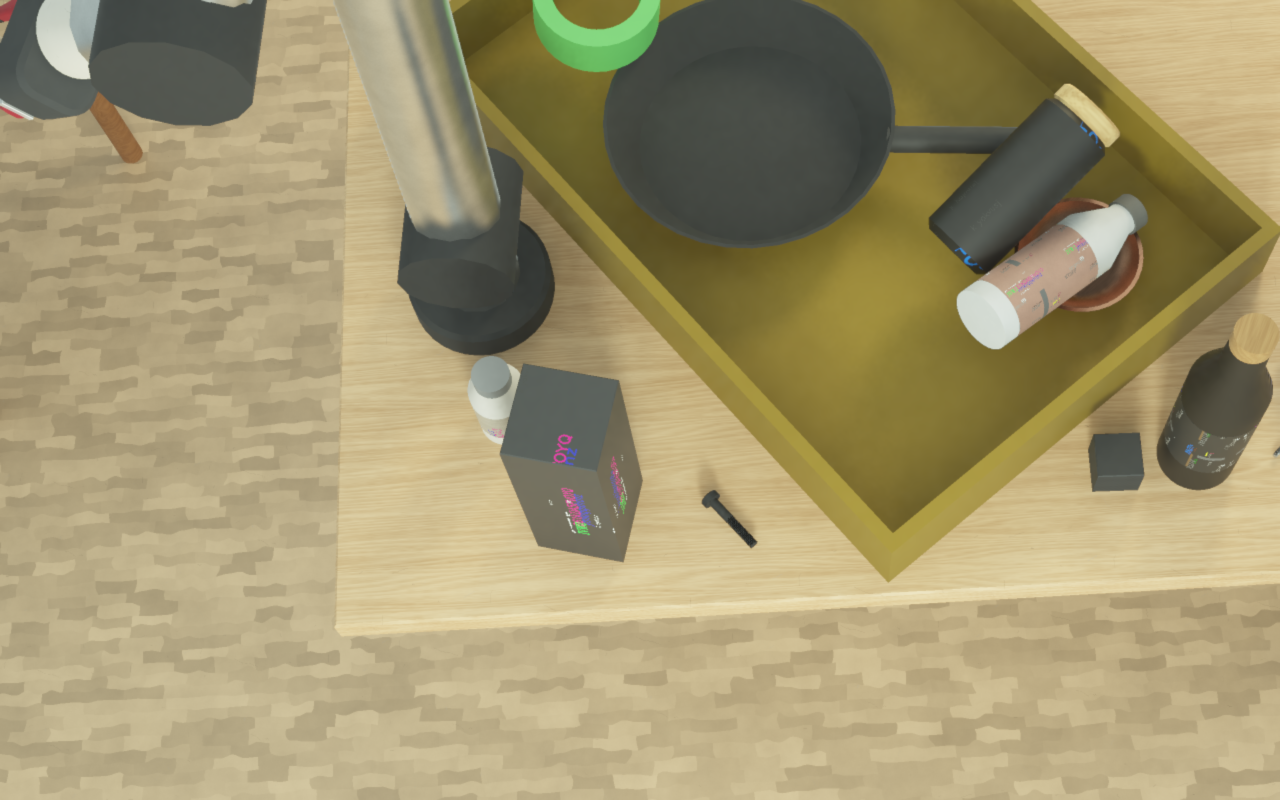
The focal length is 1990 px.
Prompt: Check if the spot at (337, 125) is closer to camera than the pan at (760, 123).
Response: No.

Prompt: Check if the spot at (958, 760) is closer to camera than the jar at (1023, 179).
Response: No.

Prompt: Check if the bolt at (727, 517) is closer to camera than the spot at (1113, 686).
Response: Yes.

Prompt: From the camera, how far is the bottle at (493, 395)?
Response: Approximately 1.52 m.

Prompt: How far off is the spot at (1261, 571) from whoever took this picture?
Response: Approximately 1.50 m.

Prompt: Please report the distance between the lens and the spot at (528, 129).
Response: Approximately 1.70 m.

